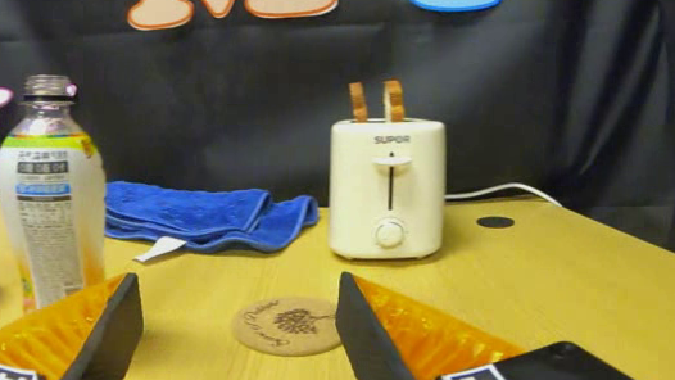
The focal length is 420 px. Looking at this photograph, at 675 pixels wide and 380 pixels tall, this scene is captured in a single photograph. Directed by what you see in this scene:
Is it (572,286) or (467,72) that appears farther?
(467,72)

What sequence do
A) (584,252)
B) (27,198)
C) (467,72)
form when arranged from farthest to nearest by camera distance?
(467,72)
(584,252)
(27,198)

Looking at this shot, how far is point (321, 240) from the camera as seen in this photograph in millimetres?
571

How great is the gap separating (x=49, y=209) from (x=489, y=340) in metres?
0.217

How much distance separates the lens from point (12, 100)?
0.716 meters

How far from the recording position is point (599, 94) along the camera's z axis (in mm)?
665

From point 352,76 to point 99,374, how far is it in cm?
70.0

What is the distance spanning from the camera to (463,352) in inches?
4.10

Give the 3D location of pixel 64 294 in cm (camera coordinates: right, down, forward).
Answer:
(-15.9, 8.4, 20.9)

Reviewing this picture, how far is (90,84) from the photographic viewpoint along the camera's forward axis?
71.6 centimetres

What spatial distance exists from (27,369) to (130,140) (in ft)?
2.578

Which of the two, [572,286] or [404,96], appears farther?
[404,96]

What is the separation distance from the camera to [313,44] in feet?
2.284

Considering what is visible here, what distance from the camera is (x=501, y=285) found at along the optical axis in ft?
1.318

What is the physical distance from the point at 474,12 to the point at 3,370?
2.592ft

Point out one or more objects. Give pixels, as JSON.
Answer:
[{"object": "table", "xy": [620, 299]}]

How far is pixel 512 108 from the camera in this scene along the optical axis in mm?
695

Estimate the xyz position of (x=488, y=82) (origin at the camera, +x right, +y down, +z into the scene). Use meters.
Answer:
(0.276, -0.199, 0.682)
